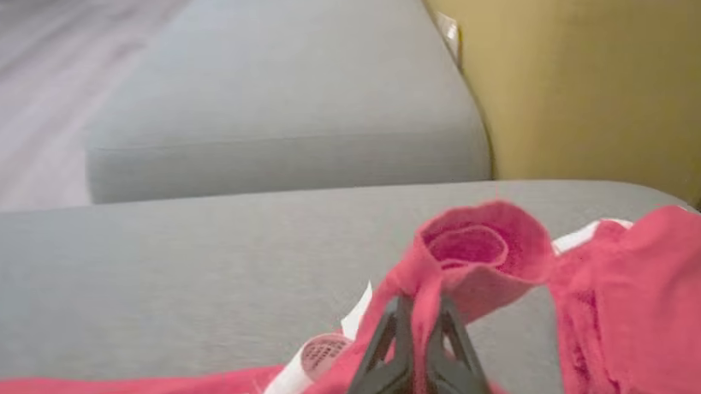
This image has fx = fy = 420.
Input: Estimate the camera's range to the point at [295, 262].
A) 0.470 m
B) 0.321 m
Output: B
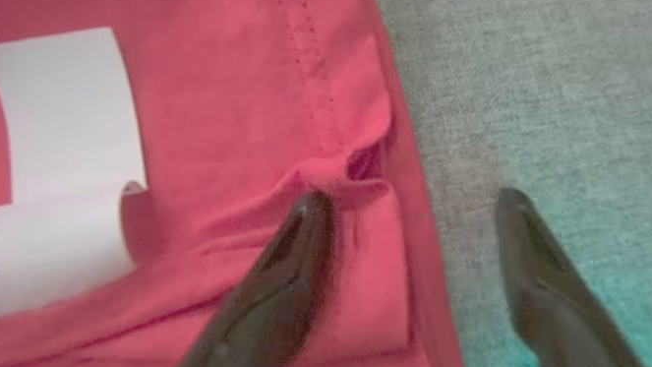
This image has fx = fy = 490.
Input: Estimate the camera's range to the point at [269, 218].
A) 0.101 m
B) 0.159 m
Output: A
